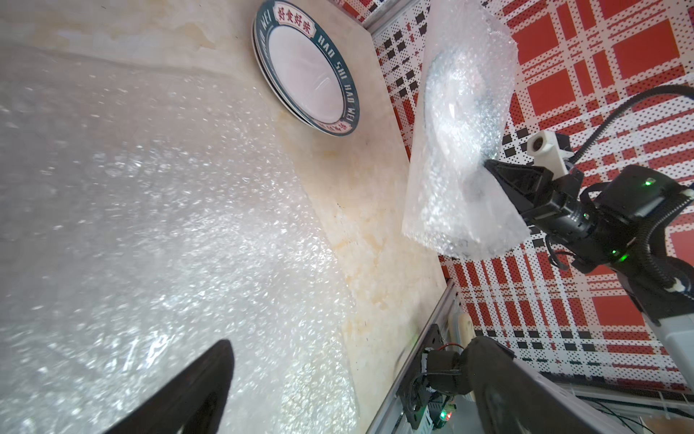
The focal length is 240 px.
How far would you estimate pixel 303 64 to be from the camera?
40.3cm

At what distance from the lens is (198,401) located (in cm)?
7.5

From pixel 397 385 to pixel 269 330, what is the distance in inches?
10.58

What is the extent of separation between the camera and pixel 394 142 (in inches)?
25.43

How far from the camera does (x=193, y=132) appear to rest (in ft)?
0.809

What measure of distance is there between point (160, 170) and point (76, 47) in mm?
105

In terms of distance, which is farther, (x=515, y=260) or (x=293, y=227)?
(x=515, y=260)

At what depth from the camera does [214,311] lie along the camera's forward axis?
220mm

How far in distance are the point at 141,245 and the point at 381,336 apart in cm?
34.6

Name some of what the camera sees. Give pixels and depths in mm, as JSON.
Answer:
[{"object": "dinner plate", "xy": [305, 71], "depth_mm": 406}]

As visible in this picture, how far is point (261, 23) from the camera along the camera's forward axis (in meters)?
0.329

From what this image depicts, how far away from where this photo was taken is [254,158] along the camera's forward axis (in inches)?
11.53

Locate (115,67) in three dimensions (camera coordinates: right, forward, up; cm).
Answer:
(-20.4, 21.1, 11.9)

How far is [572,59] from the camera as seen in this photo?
0.511 metres

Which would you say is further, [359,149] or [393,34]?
[393,34]

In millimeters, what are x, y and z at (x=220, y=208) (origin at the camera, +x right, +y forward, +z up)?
(-131, 247, 5)

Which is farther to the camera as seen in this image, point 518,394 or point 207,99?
point 207,99

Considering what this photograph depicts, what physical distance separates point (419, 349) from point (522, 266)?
0.370 m
